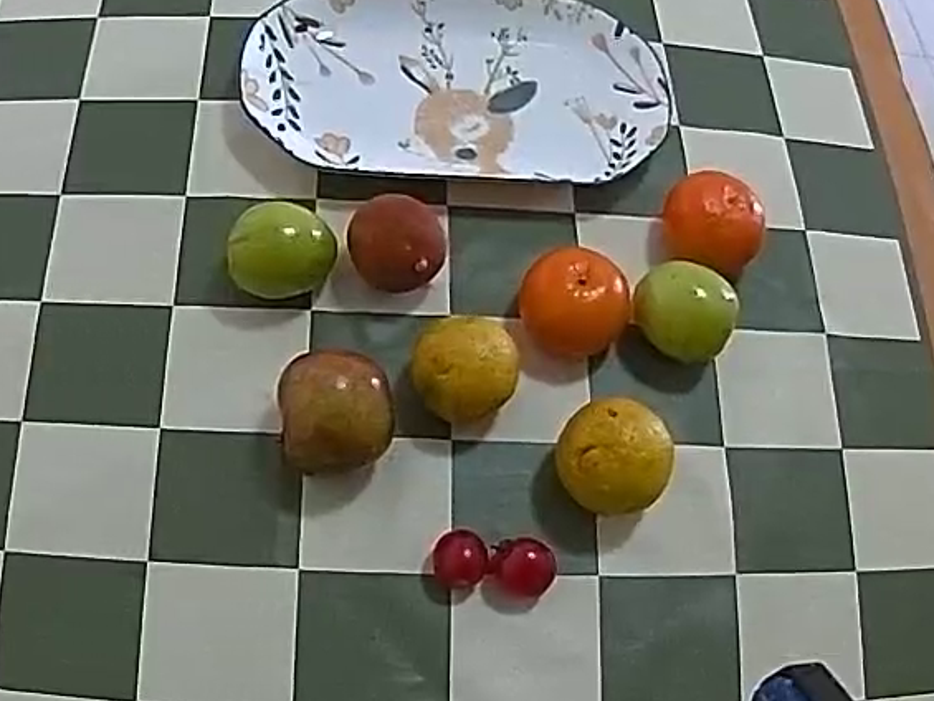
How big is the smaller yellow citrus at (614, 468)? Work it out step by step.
True size ≈ 5.9 cm
Endpoints: (614, 399), (614, 513)
Size in pixels = 513 - 399 = 114 px
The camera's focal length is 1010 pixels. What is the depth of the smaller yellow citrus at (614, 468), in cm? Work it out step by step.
Distance from the camera = focal length × true size / size in pixels = 1010 × 5.9 / 114 = 52.3 cm
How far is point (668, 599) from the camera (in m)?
0.517
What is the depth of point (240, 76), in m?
0.653
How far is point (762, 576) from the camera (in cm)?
52.2
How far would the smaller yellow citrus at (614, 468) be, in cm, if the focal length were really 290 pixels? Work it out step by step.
Distance from the camera = focal length × true size / size in pixels = 290 × 5.9 / 114 = 15.0 cm
